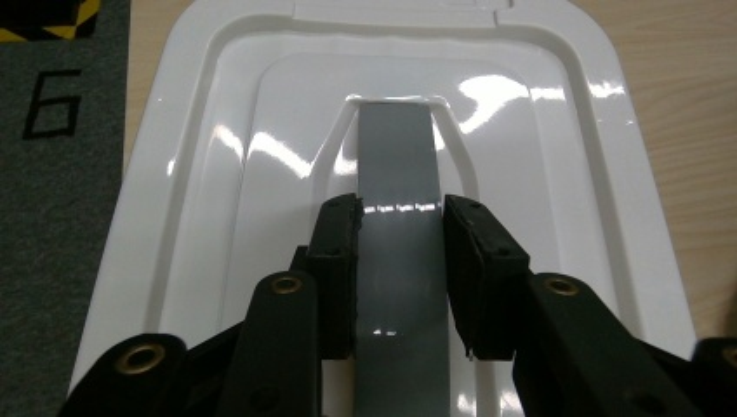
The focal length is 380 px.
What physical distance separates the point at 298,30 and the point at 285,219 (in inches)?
4.20

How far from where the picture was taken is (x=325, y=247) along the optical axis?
0.080m

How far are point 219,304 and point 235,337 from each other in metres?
0.085

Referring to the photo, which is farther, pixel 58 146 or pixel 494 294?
pixel 58 146

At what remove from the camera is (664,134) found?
262 millimetres

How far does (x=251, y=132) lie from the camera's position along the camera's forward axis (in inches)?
7.00

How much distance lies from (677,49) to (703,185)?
126 mm

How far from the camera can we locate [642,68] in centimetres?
28.7

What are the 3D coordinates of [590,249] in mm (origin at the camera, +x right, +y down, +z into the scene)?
(99, 18, 167)

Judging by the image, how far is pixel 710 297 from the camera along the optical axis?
0.709 ft

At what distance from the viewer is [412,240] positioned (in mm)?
114

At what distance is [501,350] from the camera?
0.265 feet

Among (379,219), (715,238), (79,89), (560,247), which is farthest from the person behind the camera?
(79,89)

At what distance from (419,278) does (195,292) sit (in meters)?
0.093

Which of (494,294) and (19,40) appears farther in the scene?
(19,40)

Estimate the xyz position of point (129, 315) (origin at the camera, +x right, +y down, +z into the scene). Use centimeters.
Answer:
(-8.0, 3.6, 12.5)

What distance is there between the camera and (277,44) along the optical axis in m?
0.199

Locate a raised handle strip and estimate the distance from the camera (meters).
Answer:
(395,183), 0.130 meters
